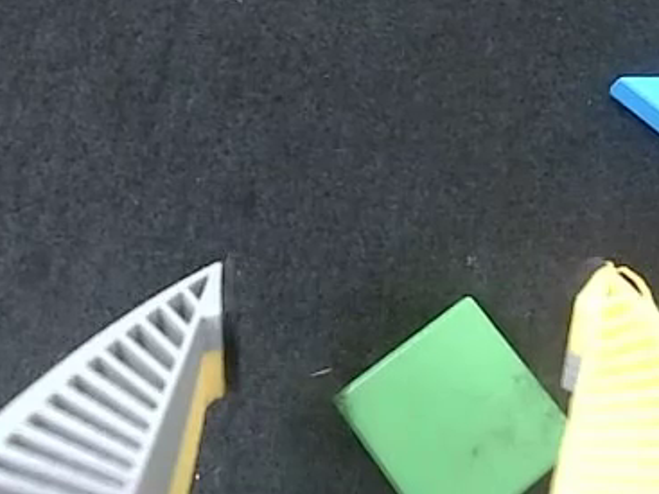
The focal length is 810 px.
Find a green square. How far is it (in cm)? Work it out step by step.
Pixel: (449, 414)
Edges: (388, 477), (527, 370)
Size in pixels = sqrt((527 - 388)^2 + (477 - 370)^2) = 175 px
True size: about 3.5 cm
Distance = focal length * true size / size in pixels = 810 * 3.5 / 175 = 16.2 cm
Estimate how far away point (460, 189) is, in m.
0.19
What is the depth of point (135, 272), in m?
0.18
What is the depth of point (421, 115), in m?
0.19
